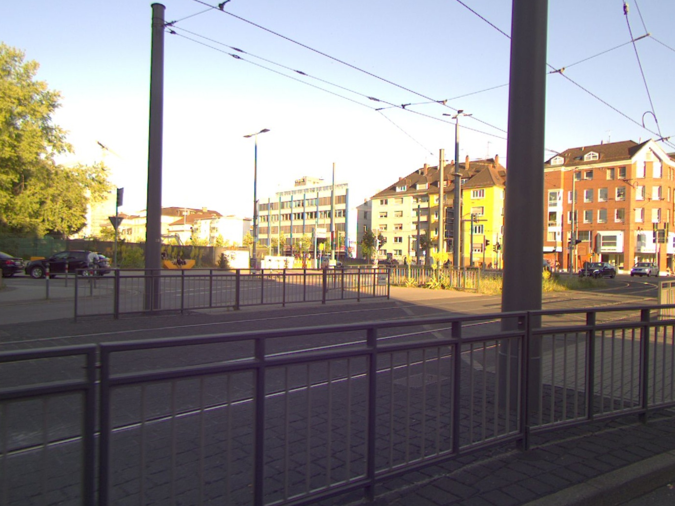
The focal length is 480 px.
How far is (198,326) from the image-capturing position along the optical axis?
329 inches

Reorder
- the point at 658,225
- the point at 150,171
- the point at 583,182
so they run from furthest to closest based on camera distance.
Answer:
1. the point at 583,182
2. the point at 658,225
3. the point at 150,171

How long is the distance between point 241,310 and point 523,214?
23.6 feet

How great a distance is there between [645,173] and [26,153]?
83.5m

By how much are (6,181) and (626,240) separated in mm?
84224

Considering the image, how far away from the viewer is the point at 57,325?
25.7 feet

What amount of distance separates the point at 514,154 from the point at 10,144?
5354cm

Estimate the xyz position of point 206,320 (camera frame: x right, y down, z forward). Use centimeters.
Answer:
(-255, 126, 914)

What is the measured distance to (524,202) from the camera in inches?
175

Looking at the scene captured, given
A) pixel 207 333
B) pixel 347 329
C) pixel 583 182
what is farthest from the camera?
pixel 583 182

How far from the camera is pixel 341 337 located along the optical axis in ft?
25.5

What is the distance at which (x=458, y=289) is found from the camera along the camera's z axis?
18.7 metres

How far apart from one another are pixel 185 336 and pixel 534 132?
5591 mm

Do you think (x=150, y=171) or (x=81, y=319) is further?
(x=150, y=171)

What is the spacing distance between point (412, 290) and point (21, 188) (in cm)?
4940

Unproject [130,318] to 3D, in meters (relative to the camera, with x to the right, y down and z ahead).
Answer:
(-3.95, 1.21, 8.89)

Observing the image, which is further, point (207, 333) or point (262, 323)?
point (262, 323)

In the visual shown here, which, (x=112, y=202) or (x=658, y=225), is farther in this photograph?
(x=658, y=225)

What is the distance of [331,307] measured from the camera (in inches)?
470

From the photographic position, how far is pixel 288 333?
7.88 meters

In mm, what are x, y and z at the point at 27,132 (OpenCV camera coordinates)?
(-30122, -11246, 44477)

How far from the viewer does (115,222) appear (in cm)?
1747

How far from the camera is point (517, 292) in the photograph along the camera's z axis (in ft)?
14.5
